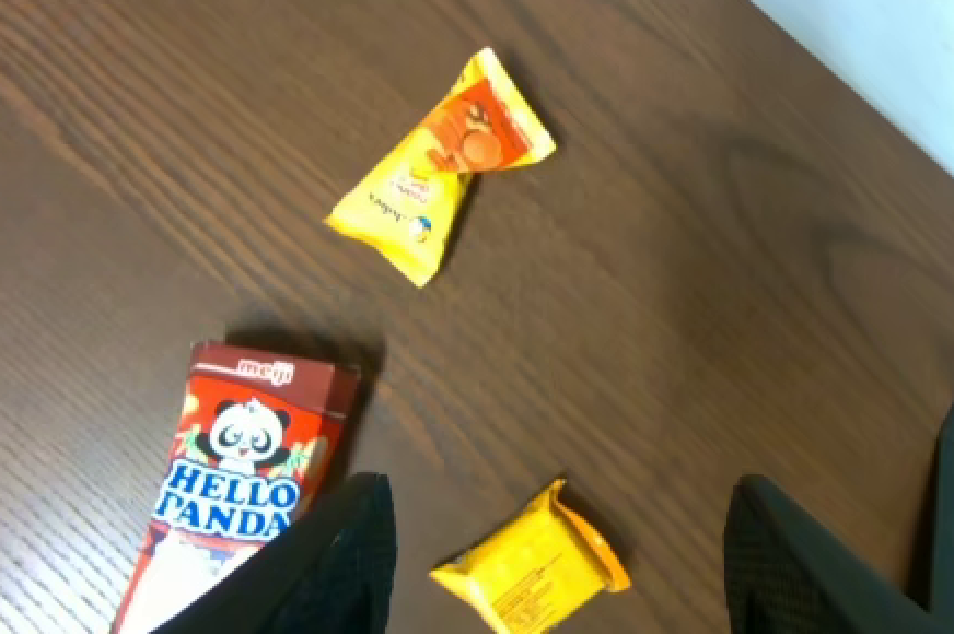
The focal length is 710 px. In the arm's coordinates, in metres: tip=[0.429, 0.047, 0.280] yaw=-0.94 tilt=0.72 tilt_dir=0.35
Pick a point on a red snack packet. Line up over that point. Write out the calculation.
Red snack packet: pixel (270, 401)
Spot straight below the gripper: (420, 447)
Gap right in the picture ≈ -0.070 m
Gap up in the picture ≈ 0.020 m
Picture right, in the arm's axes = (cos(yaw), sin(yaw)) = (cos(-0.94), sin(-0.94)) = (0.590, -0.808)
Picture up, in the arm's axes = (-sin(yaw), cos(yaw)) = (0.808, 0.590)
Move = gap right × picture right + gap up × picture up = -0.070 × (0.590, -0.808) + 0.020 × (0.808, 0.590) = (-0.025, 0.068) m
New position = tip + move = (0.429, 0.047) + (-0.025, 0.068) = (0.404, 0.115) m
Length of the move = √((-0.025)² + 0.068²) = 0.072 m
Lined up before moving (within 0.02 m)? 0.072 ≥ 0.02, so no
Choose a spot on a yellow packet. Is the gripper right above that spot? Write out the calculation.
Yellow packet: pixel (478, 136)
Spot straight below the gripper: (420, 447)
Gap right in the picture ≈ 0.020 m
Gap up in the picture ≈ 0.159 m
Picture right, in the arm's axes = (cos(yaw), sin(yaw)) = (cos(-0.94), sin(-0.94)) = (0.590, -0.808)
Picture up, in the arm's axes = (-sin(yaw), cos(yaw)) = (0.808, 0.590)
Move = gap right × picture right + gap up × picture up = 0.020 × (0.590, -0.808) + 0.159 × (0.808, 0.590) = (0.140, 0.078) m
New position = tip + move = (0.429, 0.047) + (0.140, 0.078) = (0.569, 0.125) m
Length of the move = √(0.140² + 0.078²) = 0.160 m
Lined up (within 0.02 m)? 0.160 ≥ 0.02, so no
